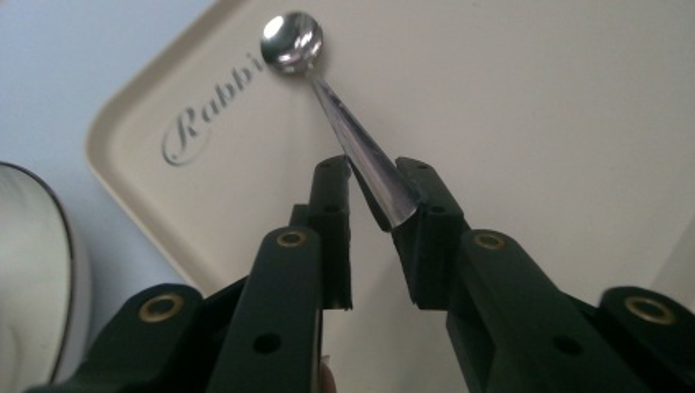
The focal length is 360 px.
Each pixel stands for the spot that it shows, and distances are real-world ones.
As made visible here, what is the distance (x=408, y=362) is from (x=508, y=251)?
0.07 m

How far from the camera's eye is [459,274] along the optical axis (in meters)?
0.08

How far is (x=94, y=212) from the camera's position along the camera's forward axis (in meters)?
0.19

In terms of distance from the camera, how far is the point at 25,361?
0.16 metres

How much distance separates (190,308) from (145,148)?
169 millimetres

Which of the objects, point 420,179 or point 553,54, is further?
point 553,54

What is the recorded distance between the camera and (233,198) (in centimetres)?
17.3

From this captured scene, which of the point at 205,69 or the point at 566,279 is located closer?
the point at 566,279

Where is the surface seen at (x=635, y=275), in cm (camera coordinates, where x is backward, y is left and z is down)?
(-12.4, -10.1, 2.8)

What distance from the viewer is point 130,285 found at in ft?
0.55

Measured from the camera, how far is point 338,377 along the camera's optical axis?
0.13m

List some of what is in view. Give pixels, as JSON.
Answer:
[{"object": "spoon", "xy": [328, 99]}]

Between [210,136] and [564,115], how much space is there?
0.565 feet

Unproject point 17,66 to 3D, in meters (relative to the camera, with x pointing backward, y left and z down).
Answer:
(-0.265, 0.247, -0.098)

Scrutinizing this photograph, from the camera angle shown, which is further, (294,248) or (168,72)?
(168,72)

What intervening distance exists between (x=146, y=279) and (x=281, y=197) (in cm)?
7.5

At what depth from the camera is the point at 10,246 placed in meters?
0.18

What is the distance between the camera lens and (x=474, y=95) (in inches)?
6.54
